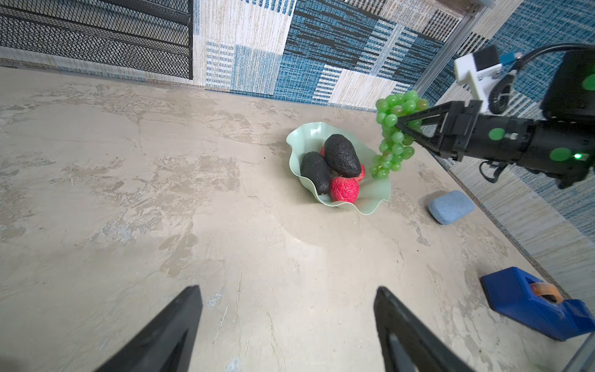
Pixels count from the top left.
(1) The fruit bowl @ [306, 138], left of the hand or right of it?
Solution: The answer is right.
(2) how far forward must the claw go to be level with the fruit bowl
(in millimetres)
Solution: I'd say 389 mm.
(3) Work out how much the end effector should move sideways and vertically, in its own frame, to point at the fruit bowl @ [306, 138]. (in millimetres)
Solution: Shift 51 mm right and 43 mm down.
